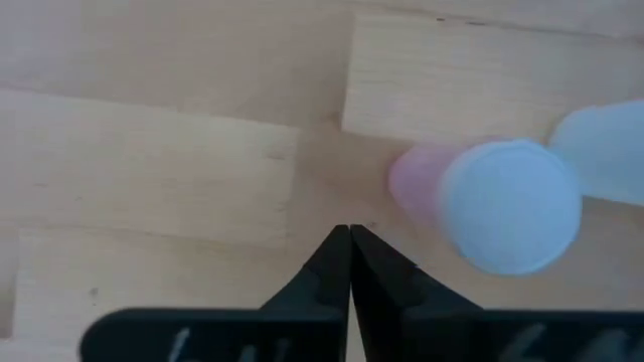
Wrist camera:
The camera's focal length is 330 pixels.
the white cap at pixel (508, 191) how wide
In metres, please. Answer in a sentence. Answer: Width-wise, the white cap at pixel (508, 191) comes in at 0.027 m.
